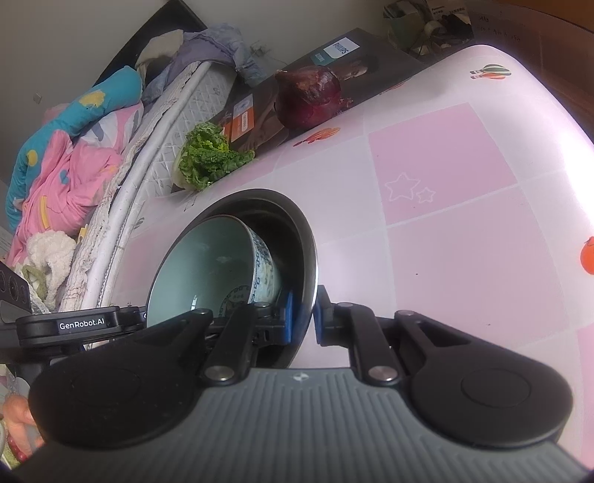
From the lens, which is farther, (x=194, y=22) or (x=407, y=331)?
(x=194, y=22)

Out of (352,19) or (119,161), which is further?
(352,19)

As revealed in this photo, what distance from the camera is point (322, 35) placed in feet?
4.268

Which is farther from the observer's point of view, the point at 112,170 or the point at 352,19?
the point at 352,19

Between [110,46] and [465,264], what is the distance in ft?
6.716

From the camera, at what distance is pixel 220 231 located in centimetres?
17.8

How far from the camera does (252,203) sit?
17.7 centimetres

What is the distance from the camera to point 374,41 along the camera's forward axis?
1.482 feet

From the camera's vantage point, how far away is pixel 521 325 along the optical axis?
0.344 ft

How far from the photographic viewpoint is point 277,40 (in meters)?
1.329

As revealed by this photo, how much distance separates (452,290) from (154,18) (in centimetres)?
181.6

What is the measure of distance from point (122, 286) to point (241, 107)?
0.467 metres

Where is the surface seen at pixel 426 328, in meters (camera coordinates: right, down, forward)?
(0.039, 0.032, 0.077)

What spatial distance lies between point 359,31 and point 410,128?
475 millimetres

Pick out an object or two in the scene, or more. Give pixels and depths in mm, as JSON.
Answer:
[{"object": "steel bowl", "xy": [297, 230], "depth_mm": 146}, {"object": "leafy cabbage", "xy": [208, 156], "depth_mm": 404}, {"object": "blue-and-white ceramic bowl", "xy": [208, 268], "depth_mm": 191}, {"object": "pink checked tablecloth", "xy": [464, 242], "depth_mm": 148}, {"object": "red cabbage", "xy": [308, 97], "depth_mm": 329}]

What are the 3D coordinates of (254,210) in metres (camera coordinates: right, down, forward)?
(-0.030, -0.011, 0.178)

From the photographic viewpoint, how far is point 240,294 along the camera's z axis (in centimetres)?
18.6

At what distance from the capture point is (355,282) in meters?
0.178
